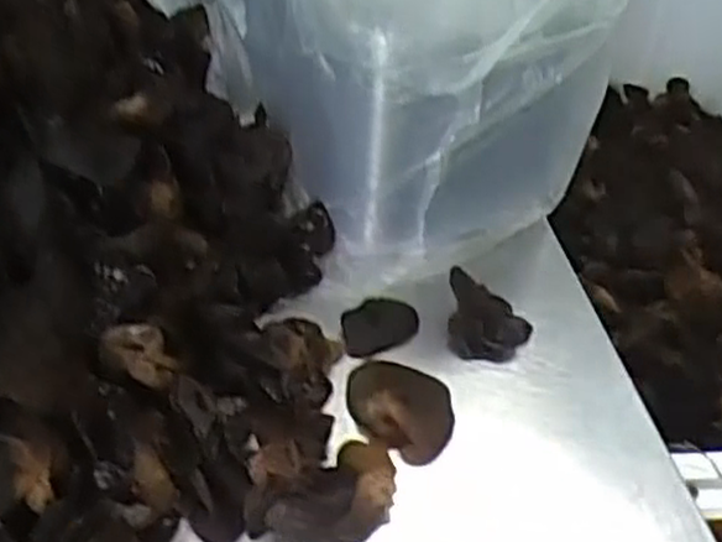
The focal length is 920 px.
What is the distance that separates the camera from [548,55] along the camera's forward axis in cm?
36.2

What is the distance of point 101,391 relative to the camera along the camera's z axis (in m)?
0.345

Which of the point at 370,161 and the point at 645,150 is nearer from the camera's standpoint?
the point at 370,161

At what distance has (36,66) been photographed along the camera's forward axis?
0.441 m

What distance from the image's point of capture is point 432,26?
0.343 metres

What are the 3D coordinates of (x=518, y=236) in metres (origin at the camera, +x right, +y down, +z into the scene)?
(0.078, -0.017, 0.459)

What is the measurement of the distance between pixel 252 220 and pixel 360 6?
120 millimetres

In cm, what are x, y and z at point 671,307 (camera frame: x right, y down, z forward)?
(22.0, 2.6, 65.8)

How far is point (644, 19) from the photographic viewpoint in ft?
3.007

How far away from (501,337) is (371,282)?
0.065 metres

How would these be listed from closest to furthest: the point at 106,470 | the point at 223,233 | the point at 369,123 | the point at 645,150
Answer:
the point at 106,470 → the point at 369,123 → the point at 223,233 → the point at 645,150

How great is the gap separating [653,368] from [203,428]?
382 mm

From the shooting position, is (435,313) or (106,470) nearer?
(106,470)

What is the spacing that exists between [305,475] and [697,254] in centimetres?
43.4

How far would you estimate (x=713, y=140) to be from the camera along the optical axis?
0.866m

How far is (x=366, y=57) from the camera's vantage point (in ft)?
1.120

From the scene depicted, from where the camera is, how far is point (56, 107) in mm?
434

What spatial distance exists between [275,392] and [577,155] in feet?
0.637

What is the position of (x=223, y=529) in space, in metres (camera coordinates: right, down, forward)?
(-0.053, 0.099, 0.353)

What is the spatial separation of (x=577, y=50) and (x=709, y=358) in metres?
0.329

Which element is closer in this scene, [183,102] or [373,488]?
[373,488]

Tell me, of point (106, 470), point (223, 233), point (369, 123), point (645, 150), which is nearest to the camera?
point (106, 470)

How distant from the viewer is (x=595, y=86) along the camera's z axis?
412mm
